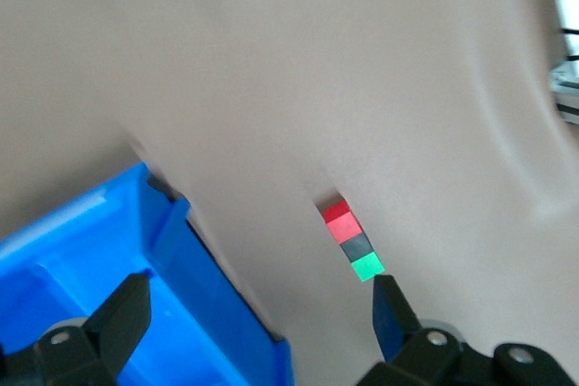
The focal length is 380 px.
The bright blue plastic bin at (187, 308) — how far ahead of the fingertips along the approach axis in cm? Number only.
17.1
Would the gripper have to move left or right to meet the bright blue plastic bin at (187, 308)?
left
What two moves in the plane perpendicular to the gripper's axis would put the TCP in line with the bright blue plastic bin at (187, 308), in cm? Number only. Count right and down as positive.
(-7.9, 9.2)
